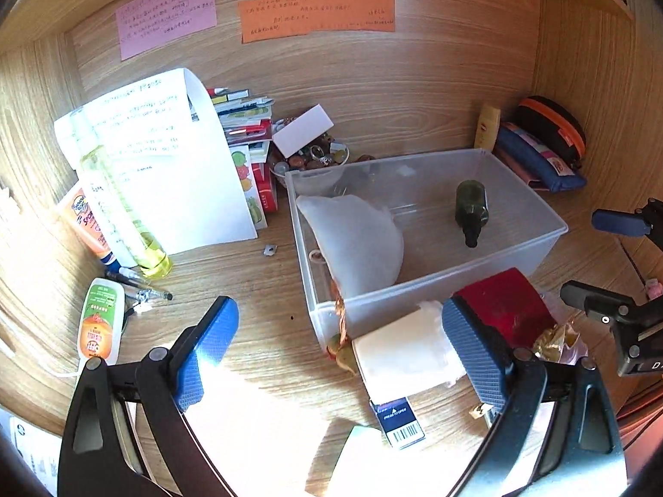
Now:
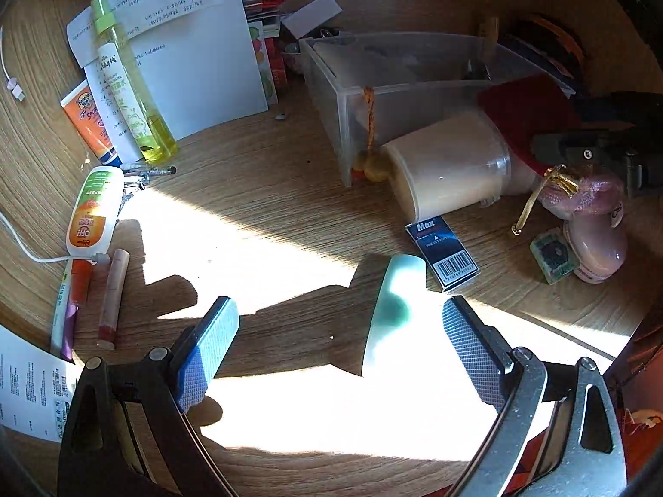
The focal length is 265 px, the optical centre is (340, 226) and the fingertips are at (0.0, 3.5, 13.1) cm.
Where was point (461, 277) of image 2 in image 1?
[410, 442]
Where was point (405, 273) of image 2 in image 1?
[361, 443]
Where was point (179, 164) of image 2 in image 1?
[175, 290]
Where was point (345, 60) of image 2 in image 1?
[328, 224]
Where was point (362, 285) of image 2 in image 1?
[330, 442]
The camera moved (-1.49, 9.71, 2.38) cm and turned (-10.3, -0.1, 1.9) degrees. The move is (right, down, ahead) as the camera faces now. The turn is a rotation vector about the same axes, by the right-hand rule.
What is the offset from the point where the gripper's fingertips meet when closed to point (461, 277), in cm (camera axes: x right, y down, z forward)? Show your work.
In image 1: (410, 442)
Lens distortion: too large to triangulate
Estimated depth ~ 13.7 cm
Right of the camera ~ 6.8 cm
Down from the camera ~ 2.9 cm
From the fingertips = (right, down, depth) - fingertips = (6.8, 2.9, 13.7) - (0.0, 3.5, 13.1) = (6.8, -0.6, 0.6) cm
Is that point where the fingertips would close? no
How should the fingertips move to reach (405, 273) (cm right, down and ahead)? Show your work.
In image 1: (361, 443)
Lens distortion: too large to triangulate
Estimated depth ~ 13.6 cm
Right of the camera = (x - centre x) * depth / focal length = (405 - 340) * 13.6 / 265 = 3.3 cm
Down from the camera = (y - centre y) * depth / focal length = (273 - 226) * 13.6 / 265 = 2.4 cm
From the fingertips = (right, down, depth) - fingertips = (3.3, 2.4, 13.6) - (0.0, 3.5, 13.1) = (3.3, -1.1, 0.5) cm
Is that point where the fingertips would close? maybe
